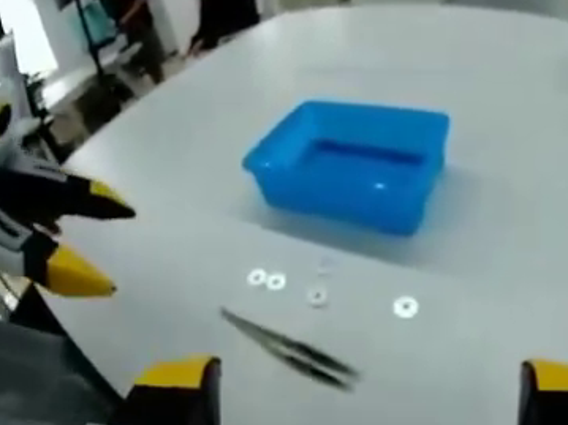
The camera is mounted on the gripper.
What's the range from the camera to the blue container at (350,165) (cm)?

Its depth is about 34.3 cm.

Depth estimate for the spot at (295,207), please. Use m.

The camera is 0.323 m from the spot at (295,207).

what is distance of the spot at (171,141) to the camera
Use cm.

Estimated at 52.9 cm.

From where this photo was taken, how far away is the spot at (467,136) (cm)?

The camera is 32.9 cm from the spot at (467,136).

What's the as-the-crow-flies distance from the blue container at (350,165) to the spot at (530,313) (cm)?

That's roughly 22.7 cm.

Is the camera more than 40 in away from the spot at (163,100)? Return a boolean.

false

